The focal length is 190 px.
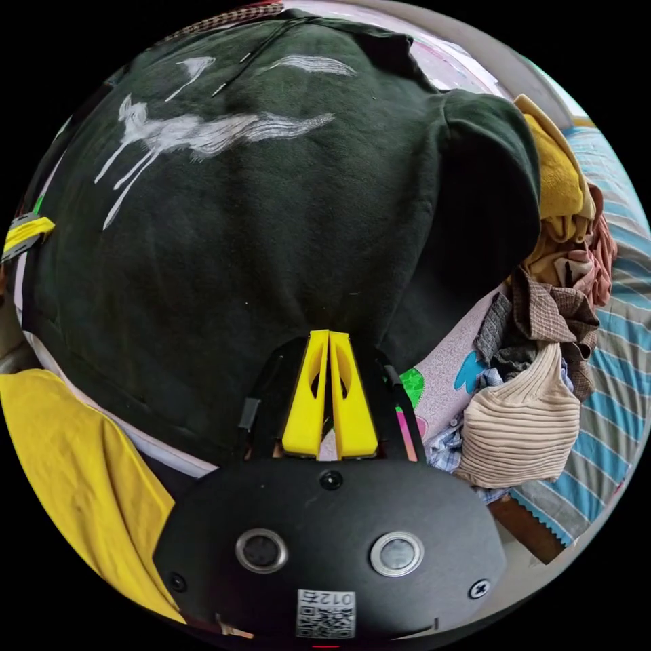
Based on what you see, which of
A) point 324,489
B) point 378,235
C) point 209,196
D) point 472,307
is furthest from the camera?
point 472,307

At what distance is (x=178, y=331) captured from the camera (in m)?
0.15

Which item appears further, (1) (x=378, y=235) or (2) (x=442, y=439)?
(2) (x=442, y=439)

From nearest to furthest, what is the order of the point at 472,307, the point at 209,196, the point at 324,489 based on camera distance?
1. the point at 324,489
2. the point at 209,196
3. the point at 472,307

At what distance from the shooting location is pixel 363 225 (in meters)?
0.17

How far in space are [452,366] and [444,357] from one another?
0.108 ft

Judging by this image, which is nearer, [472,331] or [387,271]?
[387,271]

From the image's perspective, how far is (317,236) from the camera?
0.528ft

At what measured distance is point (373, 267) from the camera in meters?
0.18

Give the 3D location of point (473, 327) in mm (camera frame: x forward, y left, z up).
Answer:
(267, -251, 9)

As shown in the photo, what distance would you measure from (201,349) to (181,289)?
6.0 centimetres

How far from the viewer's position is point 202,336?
15.6 cm

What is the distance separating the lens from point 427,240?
18.4cm

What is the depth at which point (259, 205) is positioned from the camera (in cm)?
13.9

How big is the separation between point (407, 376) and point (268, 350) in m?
0.20

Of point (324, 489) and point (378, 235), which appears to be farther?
point (378, 235)

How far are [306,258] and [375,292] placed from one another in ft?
0.25

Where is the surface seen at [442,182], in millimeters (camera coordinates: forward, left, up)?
(163, -142, 185)

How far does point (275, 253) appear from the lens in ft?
0.51

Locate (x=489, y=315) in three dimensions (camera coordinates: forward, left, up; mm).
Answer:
(264, -290, 32)

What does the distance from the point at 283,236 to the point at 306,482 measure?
172 millimetres

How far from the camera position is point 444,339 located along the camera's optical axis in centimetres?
25.5

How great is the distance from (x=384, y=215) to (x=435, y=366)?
226 mm
